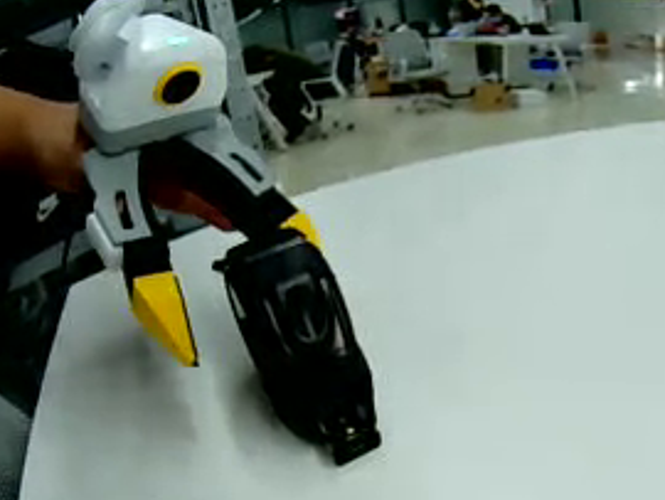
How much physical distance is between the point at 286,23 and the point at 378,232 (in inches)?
225.48

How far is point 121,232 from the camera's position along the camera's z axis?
0.281 m

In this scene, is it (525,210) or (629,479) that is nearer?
(629,479)

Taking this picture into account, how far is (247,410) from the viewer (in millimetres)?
283

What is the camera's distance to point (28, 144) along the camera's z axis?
0.305 m

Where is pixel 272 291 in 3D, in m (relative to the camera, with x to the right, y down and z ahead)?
(-0.028, 0.019, 0.240)

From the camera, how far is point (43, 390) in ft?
1.194

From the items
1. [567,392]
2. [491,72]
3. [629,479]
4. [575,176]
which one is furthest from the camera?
[491,72]

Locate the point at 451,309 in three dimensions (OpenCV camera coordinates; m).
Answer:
(0.077, 0.038, 0.332)

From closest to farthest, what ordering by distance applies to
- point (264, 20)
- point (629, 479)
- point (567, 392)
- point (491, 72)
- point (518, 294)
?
point (629, 479) < point (567, 392) < point (518, 294) < point (491, 72) < point (264, 20)

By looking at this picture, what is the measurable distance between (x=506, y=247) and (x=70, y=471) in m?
0.350

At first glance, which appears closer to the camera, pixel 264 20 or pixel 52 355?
pixel 52 355

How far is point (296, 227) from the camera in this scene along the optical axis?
11.77 inches

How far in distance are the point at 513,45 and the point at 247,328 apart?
4903mm

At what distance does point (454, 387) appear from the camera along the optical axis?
0.260m

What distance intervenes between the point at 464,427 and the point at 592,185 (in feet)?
1.233

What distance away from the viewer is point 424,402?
256mm

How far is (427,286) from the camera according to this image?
36.5 centimetres

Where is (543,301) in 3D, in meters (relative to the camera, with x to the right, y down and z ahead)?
(0.135, 0.030, 0.316)

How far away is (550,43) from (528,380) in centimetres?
494.6

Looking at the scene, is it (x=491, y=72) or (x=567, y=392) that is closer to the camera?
(x=567, y=392)

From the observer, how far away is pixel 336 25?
561.0 centimetres

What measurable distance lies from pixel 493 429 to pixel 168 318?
180 mm
